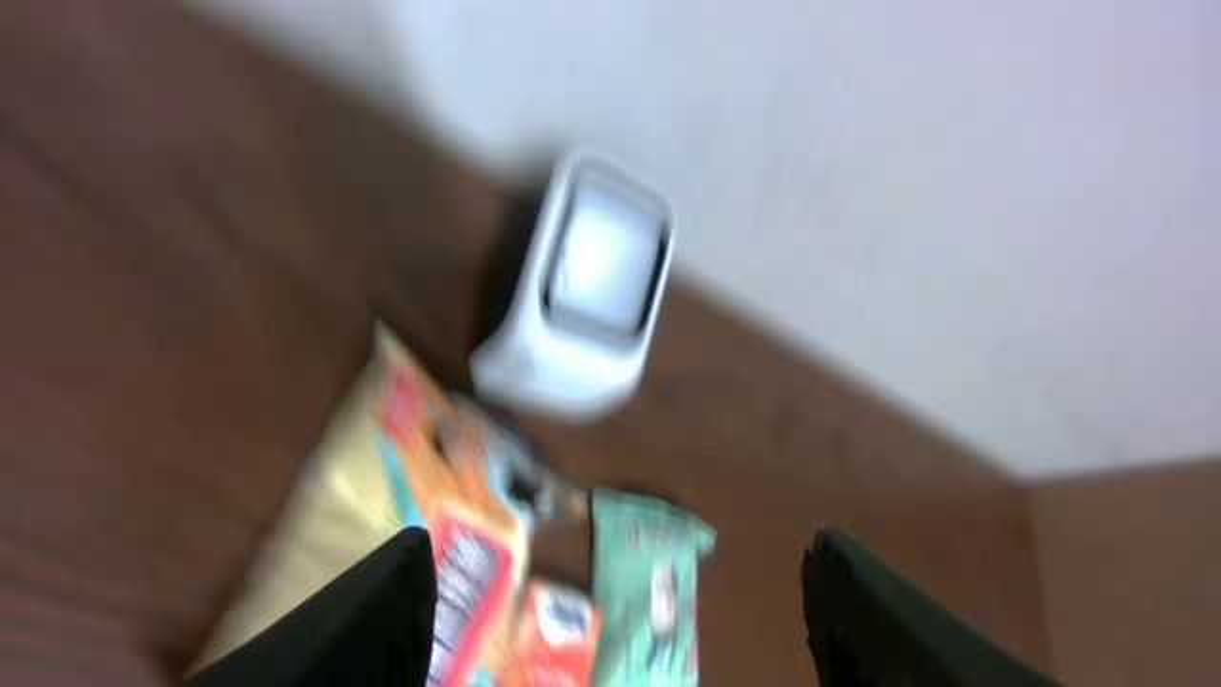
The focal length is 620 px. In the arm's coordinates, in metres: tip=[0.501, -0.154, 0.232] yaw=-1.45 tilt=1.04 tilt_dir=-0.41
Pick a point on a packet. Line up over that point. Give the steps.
Packet: at (655, 541)
Going straight down, the gripper lands at: (253, 576)
Offset right in the image ≈ 0.206 m
Offset up in the image ≈ 0.024 m
Image right, in the arm's axes = (cos(yaw), sin(yaw)) = (cos(-1.45), sin(-1.45)) = (0.121, -0.993)
Image up, in the arm's axes = (-sin(yaw), cos(yaw)) = (0.993, 0.121)
Move = offset right · image right + offset up · image up = 0.206 · (0.121, -0.993) + 0.024 · (0.993, 0.121) = (0.049, -0.202) m
New position = tip + move = (0.501, -0.154) + (0.049, -0.202) = (0.550, -0.356) m
Distance to move = √(0.049² + (-0.202)²) = 0.208 m
Lined up before the move (within 0.02 m)? 0.208 ≥ 0.02, so no
